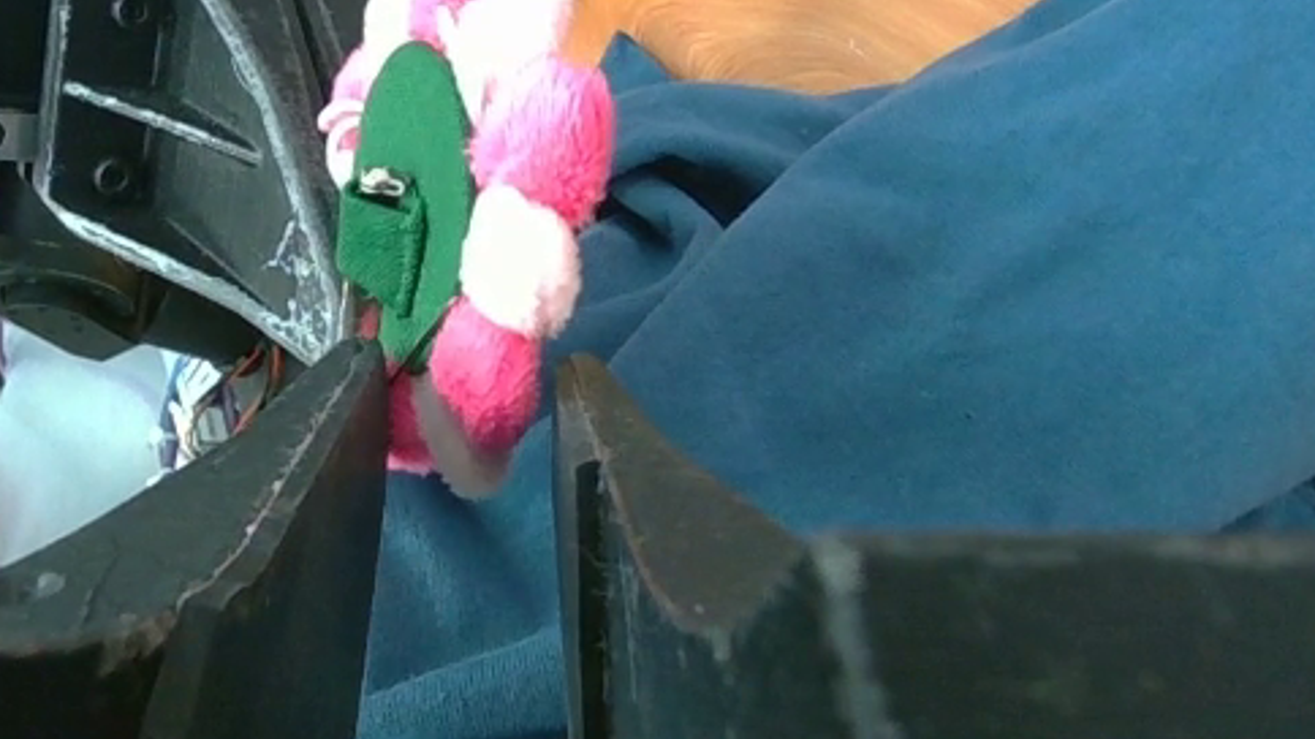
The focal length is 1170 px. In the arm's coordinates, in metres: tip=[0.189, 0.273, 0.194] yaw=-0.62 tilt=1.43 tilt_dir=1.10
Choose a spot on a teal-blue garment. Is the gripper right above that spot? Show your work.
Teal-blue garment: pixel (1055, 286)
Where the gripper would land: (1070, 571)
Error right in the image ≈ 0.045 m
Error up in the image ≈ 0.023 m
Image right, in the arm's axes = (cos(yaw), sin(yaw)) = (cos(-0.62), sin(-0.62)) = (0.814, -0.581)
Image up, in the arm's axes = (-sin(yaw), cos(yaw)) = (0.581, 0.814)
Move = error right × image right + error up × image up = 0.045 × (0.814, -0.581) + 0.023 × (0.581, 0.814) = (0.050, -0.007) m
Goal = tip + move = (0.189, 0.273) + (0.050, -0.007) = (0.239, 0.266) m
Length of the move = √(0.050² + (-0.007)²) = 0.050 m
Lined up (within 0.02 m)? 0.050 ≥ 0.02, so no
